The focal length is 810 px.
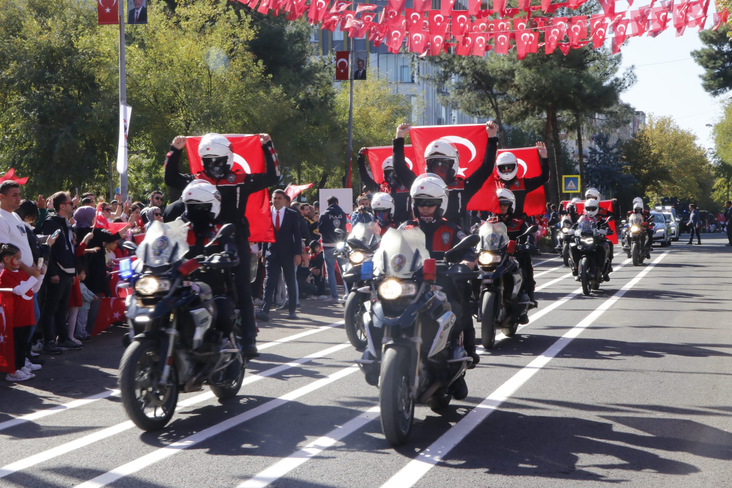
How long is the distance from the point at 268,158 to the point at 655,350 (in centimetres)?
520

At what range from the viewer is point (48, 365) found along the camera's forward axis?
8.81 m

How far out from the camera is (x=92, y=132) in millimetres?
30625

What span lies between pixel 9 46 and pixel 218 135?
28964 mm

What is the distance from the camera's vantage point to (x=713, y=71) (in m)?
39.8

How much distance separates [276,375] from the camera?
809 centimetres

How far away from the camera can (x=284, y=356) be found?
9172mm

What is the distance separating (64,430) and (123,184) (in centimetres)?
1486

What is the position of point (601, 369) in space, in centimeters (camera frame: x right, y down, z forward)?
(239, 127, 827)

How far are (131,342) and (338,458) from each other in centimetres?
169

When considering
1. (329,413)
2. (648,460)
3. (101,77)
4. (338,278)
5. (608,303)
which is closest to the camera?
(648,460)

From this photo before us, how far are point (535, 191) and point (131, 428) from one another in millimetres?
11610

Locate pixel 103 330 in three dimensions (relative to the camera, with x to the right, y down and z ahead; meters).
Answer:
(-3.65, 1.21, 11.31)

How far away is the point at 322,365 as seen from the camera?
28.2 feet

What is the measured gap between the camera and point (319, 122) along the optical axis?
40594mm

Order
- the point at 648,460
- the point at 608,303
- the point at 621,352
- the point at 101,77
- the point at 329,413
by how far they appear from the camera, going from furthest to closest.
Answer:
the point at 101,77, the point at 608,303, the point at 621,352, the point at 329,413, the point at 648,460

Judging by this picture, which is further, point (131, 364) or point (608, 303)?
point (608, 303)

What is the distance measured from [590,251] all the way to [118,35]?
2056 centimetres

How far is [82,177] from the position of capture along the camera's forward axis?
3203cm

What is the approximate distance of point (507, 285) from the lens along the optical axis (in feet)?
32.9

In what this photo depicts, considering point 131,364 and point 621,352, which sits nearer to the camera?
point 131,364

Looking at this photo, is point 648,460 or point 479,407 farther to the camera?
point 479,407

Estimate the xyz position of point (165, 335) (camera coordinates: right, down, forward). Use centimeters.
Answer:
(-141, 64, 571)
